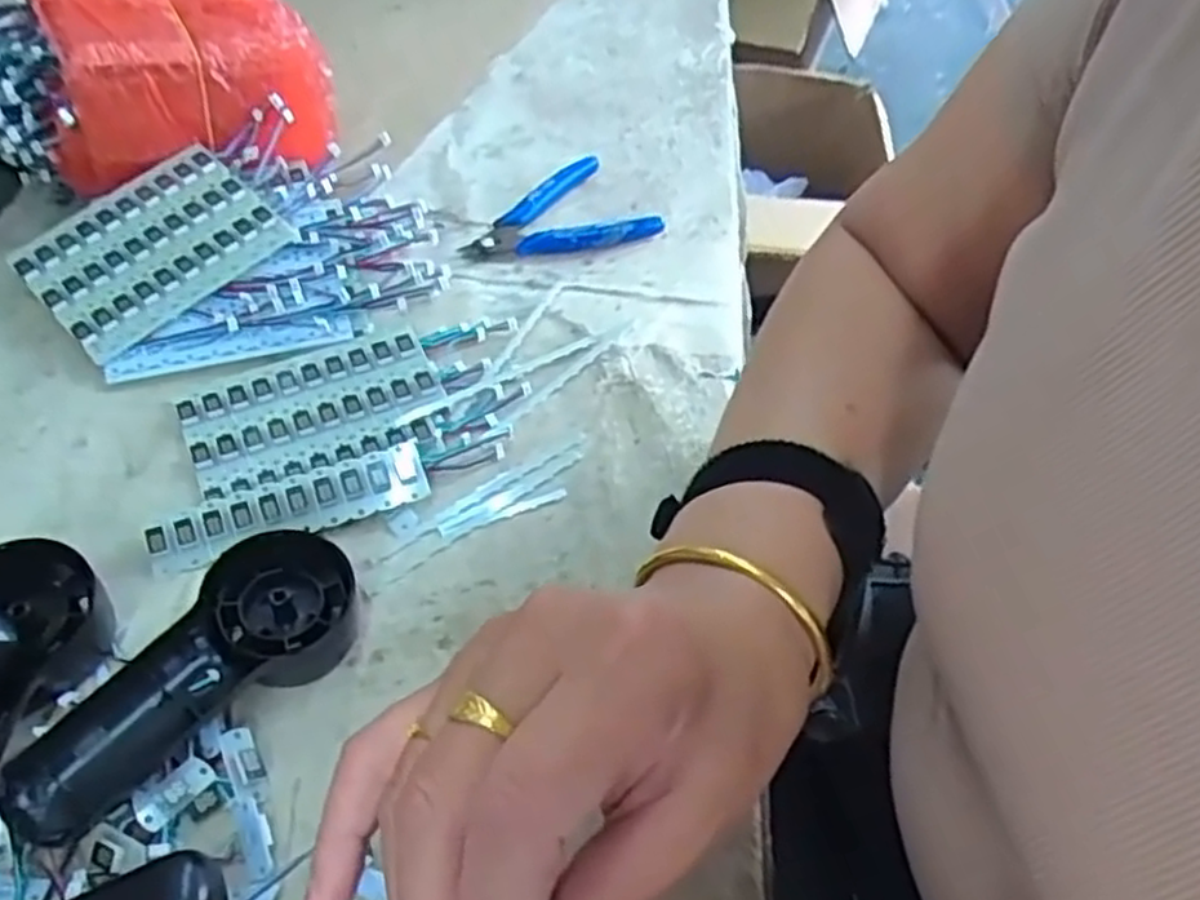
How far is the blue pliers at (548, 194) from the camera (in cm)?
56.9
